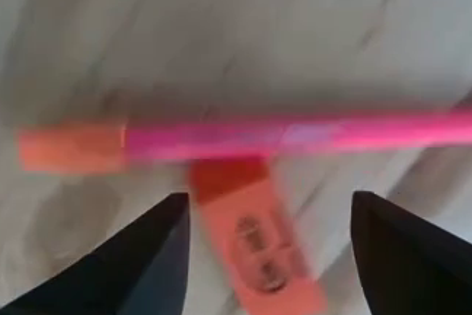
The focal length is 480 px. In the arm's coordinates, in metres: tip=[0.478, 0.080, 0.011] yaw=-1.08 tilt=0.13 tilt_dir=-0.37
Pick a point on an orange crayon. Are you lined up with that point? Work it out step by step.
Orange crayon: at (254, 241)
Spot straight below the gripper: (269, 194)
Offset right in the image ~ -0.003 m
Offset up in the image ~ -0.013 m
Image right, in the arm's axes = (cos(yaw), sin(yaw)) = (cos(-1.08), sin(-1.08)) = (0.471, -0.882)
Image up, in the arm's axes = (-sin(yaw), cos(yaw)) = (0.882, 0.471)
Move = offset right * image right + offset up * image up = -0.003 * (0.471, -0.882) + (-0.013) * (0.882, 0.471) = (-0.013, -0.003) m
New position = tip + move = (0.478, 0.080) + (-0.013, -0.003) = (0.465, 0.077) m
Distance to move = sqrt((-0.013)**2 + (-0.003)**2) = 0.013 m
Lined up (within 0.02 m)? 0.013 < 0.02, so yes
